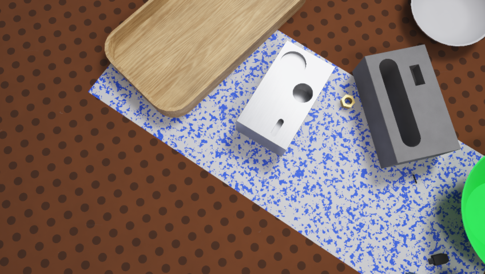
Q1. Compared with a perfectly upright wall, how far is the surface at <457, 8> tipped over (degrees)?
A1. 90

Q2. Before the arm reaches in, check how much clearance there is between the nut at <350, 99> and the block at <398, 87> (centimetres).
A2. 1.4

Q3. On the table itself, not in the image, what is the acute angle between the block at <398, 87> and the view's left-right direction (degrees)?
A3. 77

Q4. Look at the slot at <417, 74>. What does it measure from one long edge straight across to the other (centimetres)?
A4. 1.5

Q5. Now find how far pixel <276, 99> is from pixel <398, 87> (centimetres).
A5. 19.0

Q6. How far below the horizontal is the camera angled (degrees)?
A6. 78

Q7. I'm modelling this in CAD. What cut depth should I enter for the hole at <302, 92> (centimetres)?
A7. 2.7

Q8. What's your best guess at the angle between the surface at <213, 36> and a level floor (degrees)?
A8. 0

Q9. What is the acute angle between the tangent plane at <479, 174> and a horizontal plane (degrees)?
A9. 55

